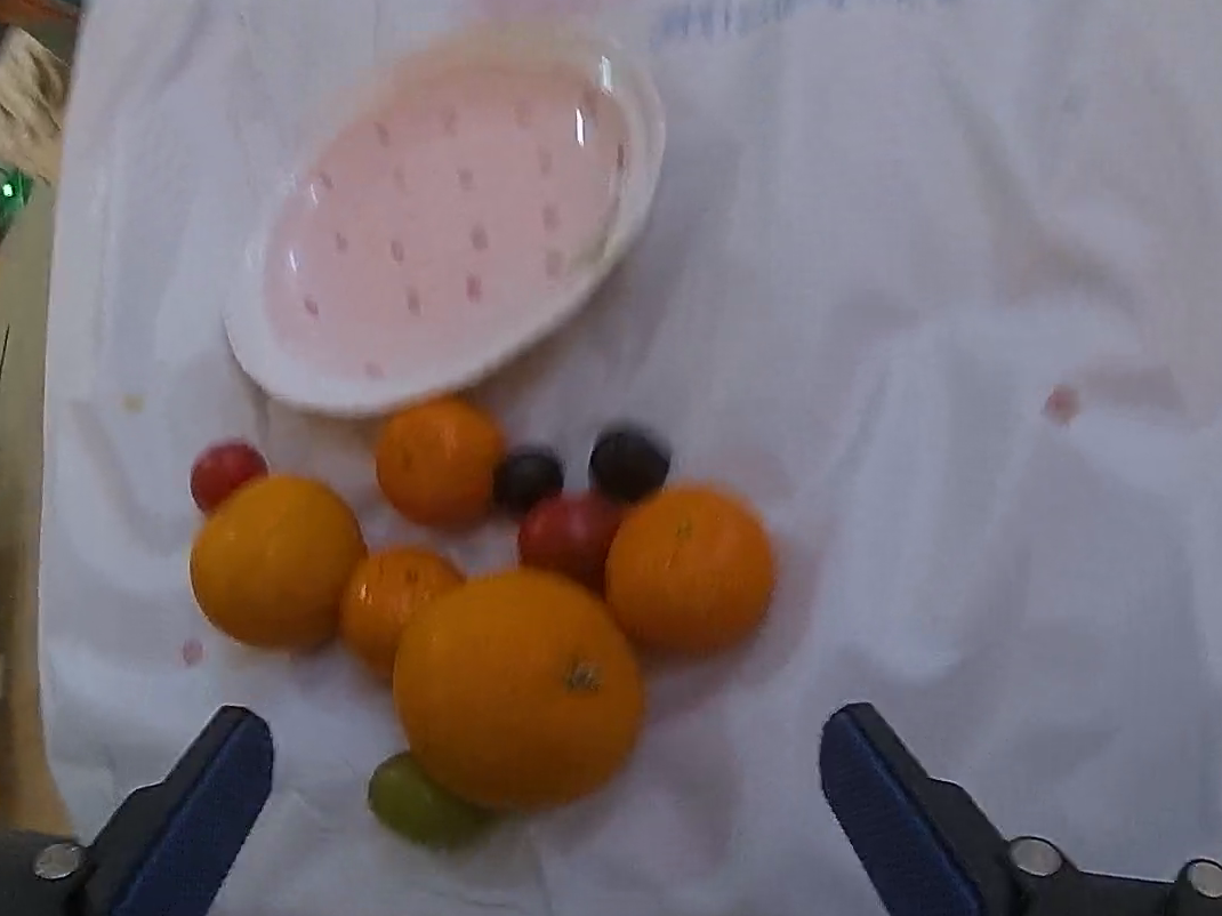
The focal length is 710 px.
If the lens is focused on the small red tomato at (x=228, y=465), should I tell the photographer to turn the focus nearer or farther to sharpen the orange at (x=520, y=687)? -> Nearer.
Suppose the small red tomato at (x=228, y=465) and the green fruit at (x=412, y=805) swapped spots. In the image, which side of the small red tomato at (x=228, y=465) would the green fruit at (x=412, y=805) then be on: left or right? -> Left.
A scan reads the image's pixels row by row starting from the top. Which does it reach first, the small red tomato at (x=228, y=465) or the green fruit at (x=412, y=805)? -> The small red tomato.
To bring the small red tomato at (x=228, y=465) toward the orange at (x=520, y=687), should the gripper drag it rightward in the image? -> Yes.
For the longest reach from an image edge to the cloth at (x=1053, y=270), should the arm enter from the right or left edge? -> Left.
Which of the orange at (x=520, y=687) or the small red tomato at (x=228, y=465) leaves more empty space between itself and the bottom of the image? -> The small red tomato.
